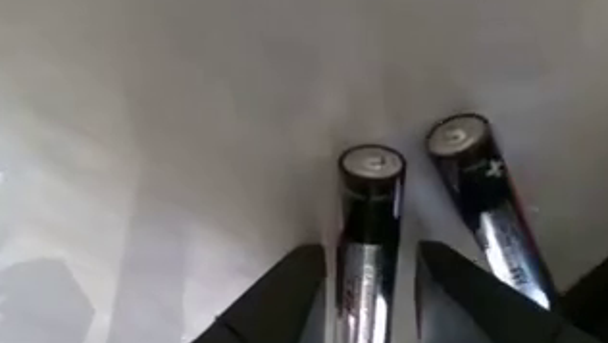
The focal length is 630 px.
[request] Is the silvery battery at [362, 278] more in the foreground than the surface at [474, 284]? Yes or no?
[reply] No
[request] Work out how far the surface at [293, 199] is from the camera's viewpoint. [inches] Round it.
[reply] About 4 inches
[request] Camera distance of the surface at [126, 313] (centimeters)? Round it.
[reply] About 12 centimeters
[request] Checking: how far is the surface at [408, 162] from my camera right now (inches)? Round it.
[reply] About 4 inches
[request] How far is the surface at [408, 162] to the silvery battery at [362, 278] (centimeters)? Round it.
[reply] About 2 centimeters
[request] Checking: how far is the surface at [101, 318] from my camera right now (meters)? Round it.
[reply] About 0.12 meters
